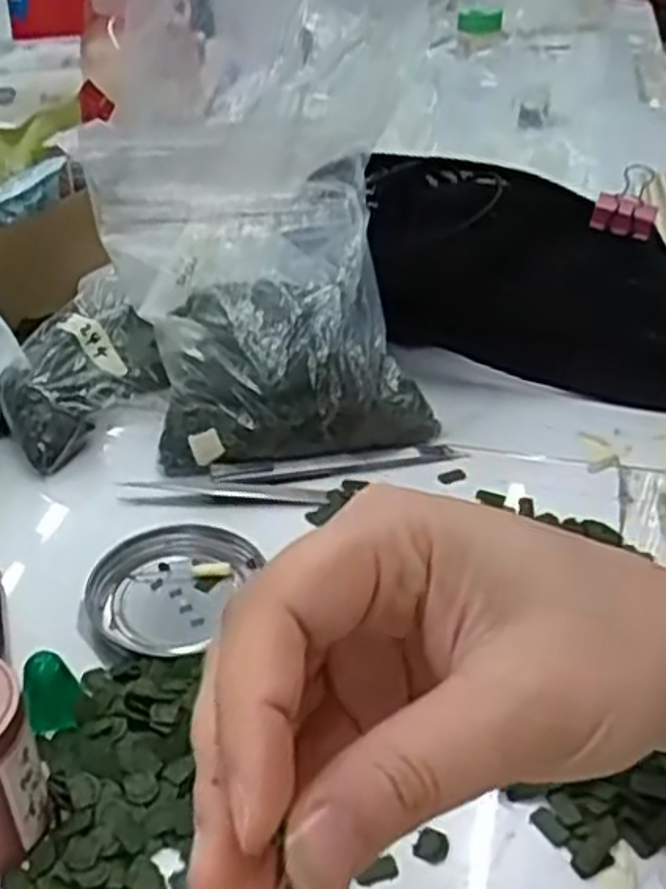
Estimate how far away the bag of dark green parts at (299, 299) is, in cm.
49.5
